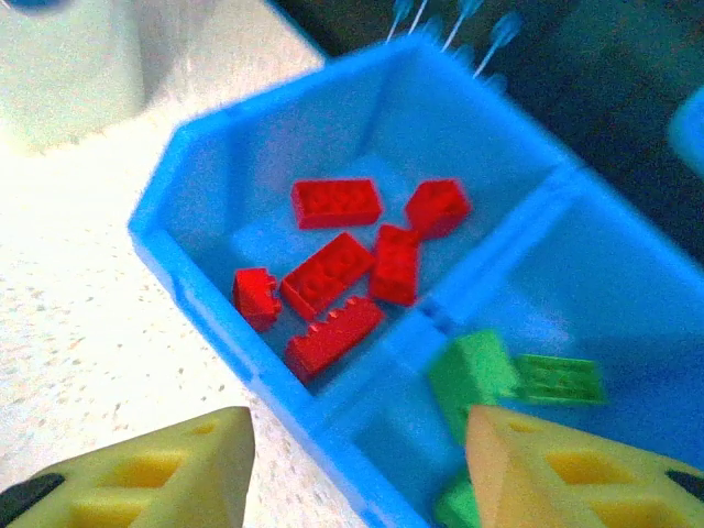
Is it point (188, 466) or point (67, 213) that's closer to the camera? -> Point (188, 466).
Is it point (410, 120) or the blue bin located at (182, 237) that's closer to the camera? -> The blue bin located at (182, 237).
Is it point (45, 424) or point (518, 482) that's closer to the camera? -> Point (518, 482).
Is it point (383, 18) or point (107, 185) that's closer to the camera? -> Point (107, 185).
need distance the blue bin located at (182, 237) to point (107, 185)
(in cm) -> 9.1 centimeters.
